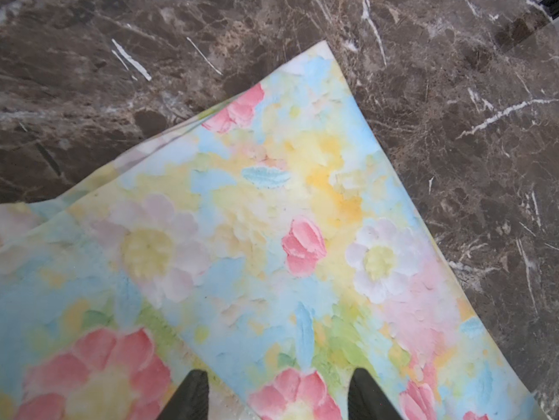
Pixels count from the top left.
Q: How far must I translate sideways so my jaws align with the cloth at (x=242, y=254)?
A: Left: 0.018 m.
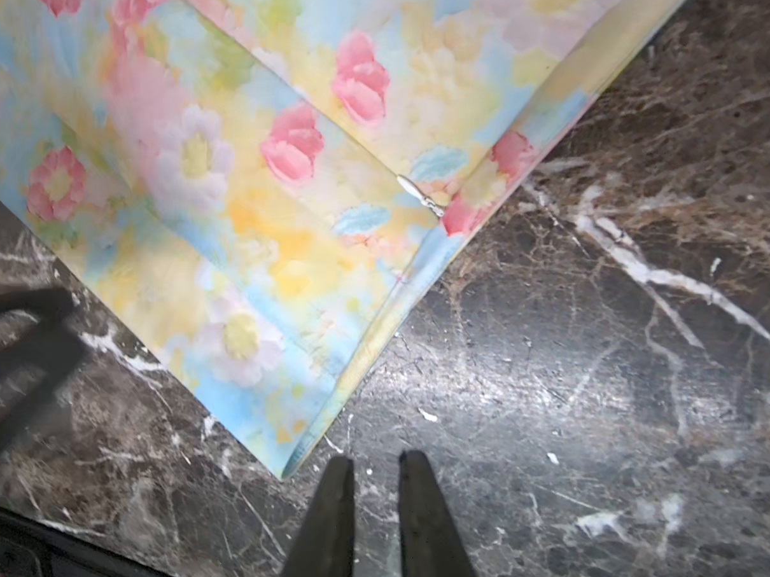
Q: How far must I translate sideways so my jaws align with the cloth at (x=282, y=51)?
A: Left: 0.040 m.
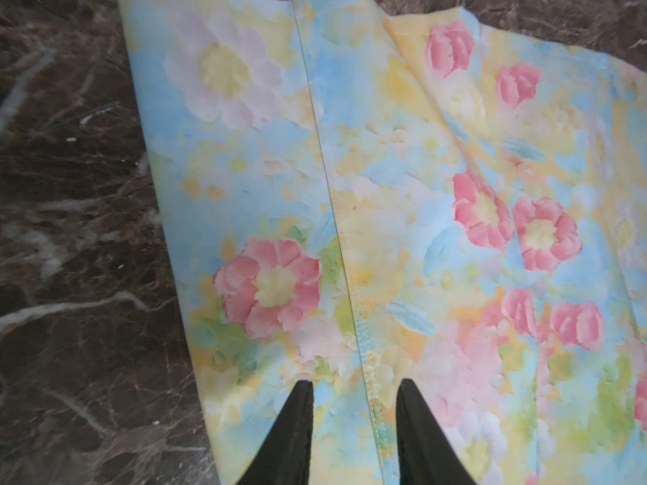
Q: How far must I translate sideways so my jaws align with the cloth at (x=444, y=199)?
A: Right: 0.052 m.
